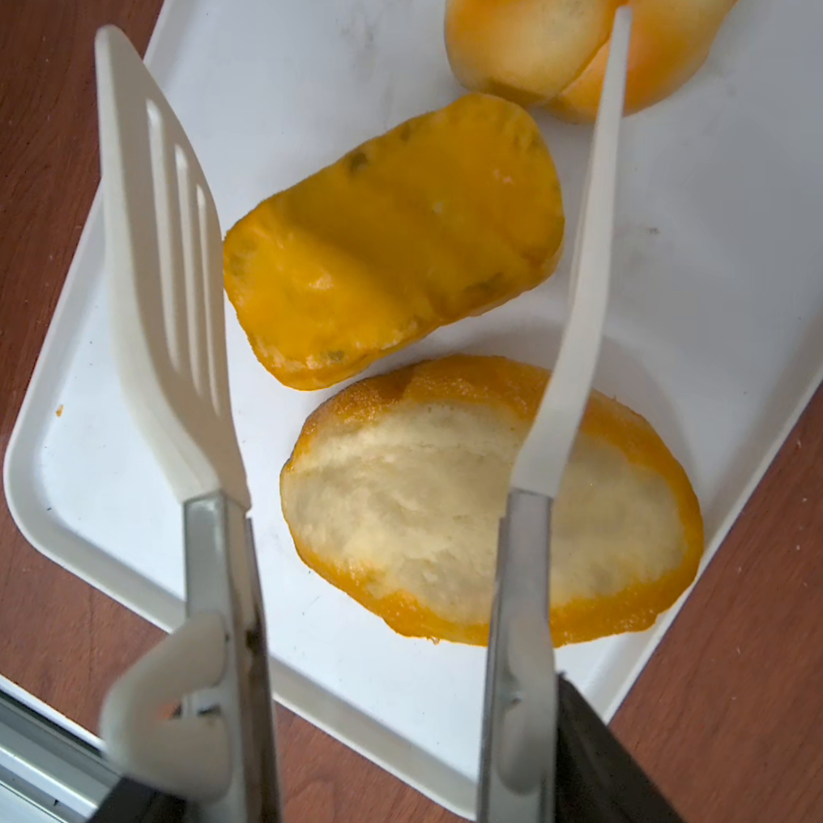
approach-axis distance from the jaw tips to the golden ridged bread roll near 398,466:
7.9 cm
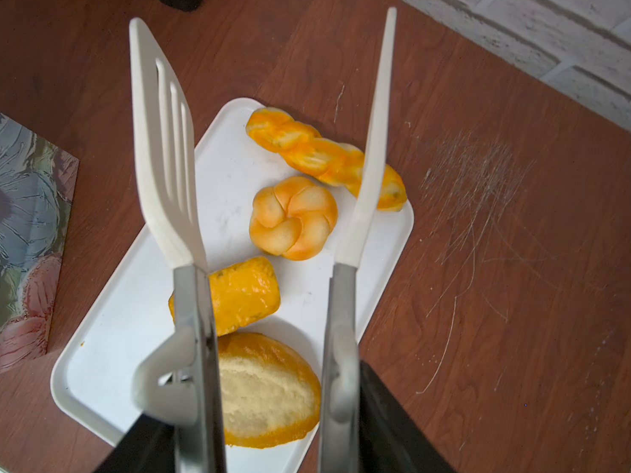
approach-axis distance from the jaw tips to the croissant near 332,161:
24.6 cm
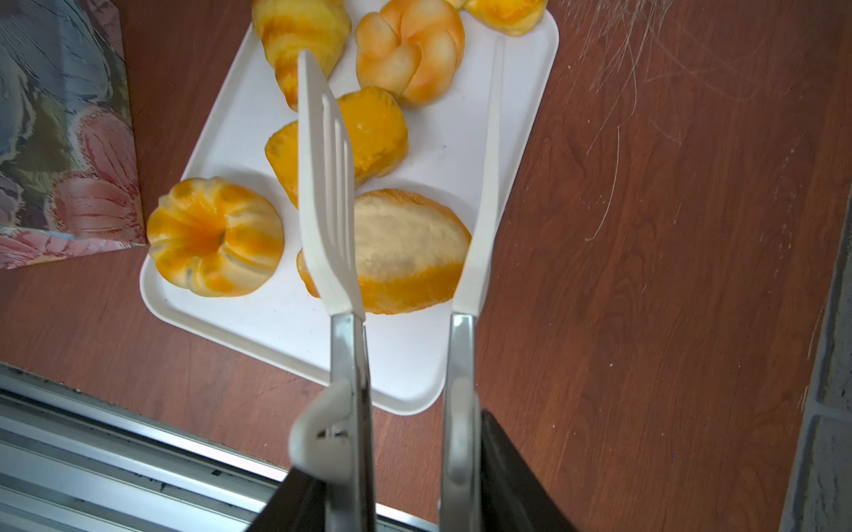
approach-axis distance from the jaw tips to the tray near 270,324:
14.5 cm
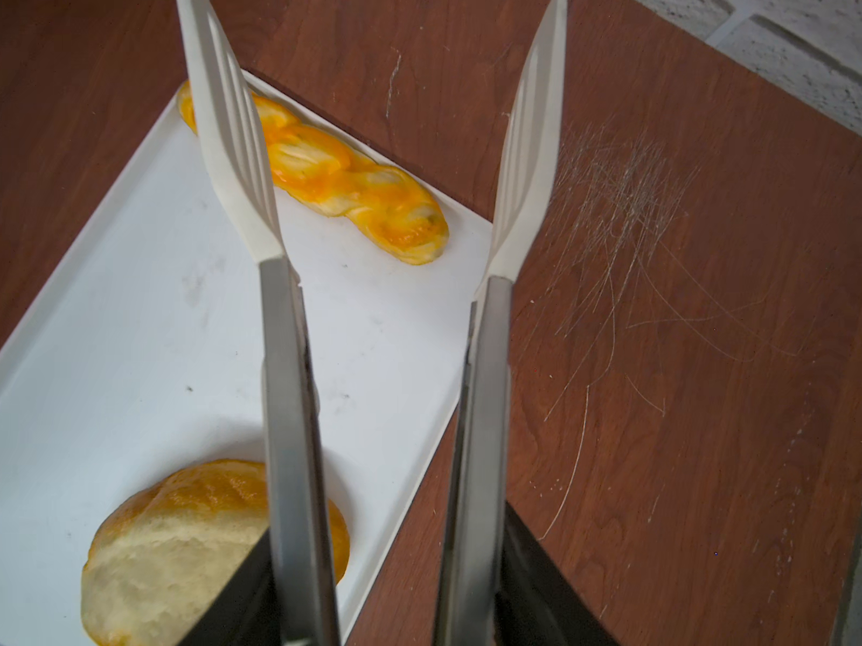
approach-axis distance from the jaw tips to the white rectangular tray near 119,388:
12.6 cm
